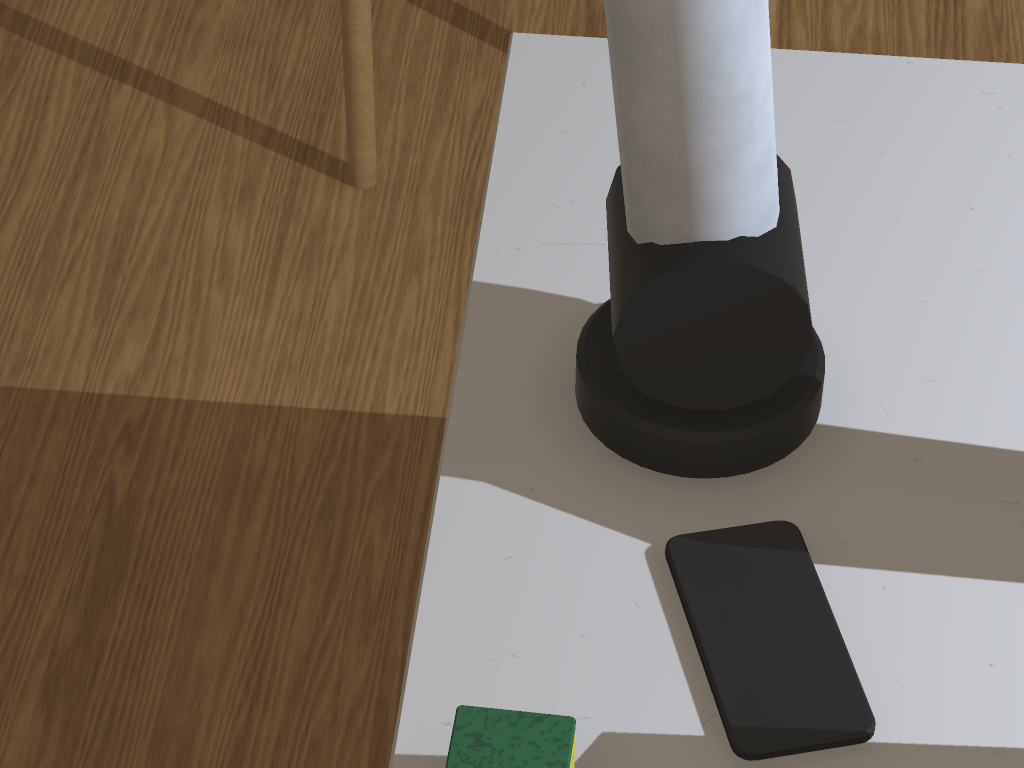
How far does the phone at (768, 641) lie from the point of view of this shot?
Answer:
~4.5 ft
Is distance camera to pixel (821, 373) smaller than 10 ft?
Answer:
Yes
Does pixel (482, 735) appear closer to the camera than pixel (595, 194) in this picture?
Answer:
Yes
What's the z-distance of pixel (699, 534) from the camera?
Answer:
~4.7 ft
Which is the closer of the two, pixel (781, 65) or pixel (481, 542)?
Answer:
Pixel (481, 542)
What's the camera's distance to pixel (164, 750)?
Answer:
~7.1 ft
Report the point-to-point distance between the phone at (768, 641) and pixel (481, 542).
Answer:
~0.5 ft
